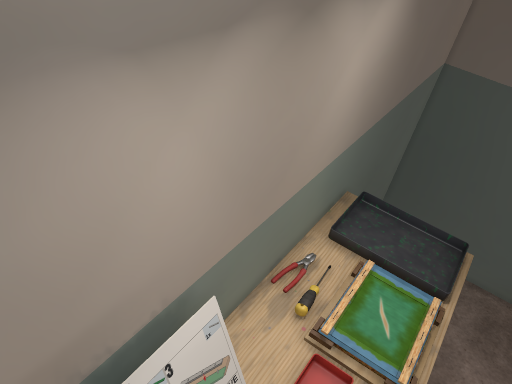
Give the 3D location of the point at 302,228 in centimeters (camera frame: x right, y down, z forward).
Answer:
(13.7, 10.7, 128.0)

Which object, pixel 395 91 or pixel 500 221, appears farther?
pixel 500 221

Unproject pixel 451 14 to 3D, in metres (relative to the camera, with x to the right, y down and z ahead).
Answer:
(0.750, -0.681, 1.671)

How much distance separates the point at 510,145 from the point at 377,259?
4.270ft

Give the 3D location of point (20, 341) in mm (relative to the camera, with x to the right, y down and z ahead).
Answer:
(-251, 160, 465)

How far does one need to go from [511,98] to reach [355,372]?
1657mm

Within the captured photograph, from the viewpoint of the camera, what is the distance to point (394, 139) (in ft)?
6.340

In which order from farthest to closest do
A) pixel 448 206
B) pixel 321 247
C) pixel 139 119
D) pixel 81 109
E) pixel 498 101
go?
1. pixel 448 206
2. pixel 498 101
3. pixel 321 247
4. pixel 139 119
5. pixel 81 109

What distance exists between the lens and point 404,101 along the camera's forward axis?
170.1 centimetres

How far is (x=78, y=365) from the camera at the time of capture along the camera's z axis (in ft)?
1.926

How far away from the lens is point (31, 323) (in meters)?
0.466

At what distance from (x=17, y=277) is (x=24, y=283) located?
1.4 centimetres

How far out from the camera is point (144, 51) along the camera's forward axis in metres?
0.419

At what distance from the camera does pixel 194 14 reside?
453mm

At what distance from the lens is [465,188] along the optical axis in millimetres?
2328

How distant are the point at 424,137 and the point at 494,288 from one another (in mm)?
968

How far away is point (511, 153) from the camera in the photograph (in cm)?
212.8

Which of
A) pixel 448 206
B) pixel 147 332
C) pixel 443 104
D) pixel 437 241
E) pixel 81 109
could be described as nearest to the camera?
pixel 81 109

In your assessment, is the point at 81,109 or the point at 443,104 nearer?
the point at 81,109

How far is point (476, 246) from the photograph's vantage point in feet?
7.984

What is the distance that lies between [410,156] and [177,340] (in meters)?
2.042

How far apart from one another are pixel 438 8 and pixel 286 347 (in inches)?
46.20

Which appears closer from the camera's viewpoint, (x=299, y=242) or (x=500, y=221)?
(x=299, y=242)
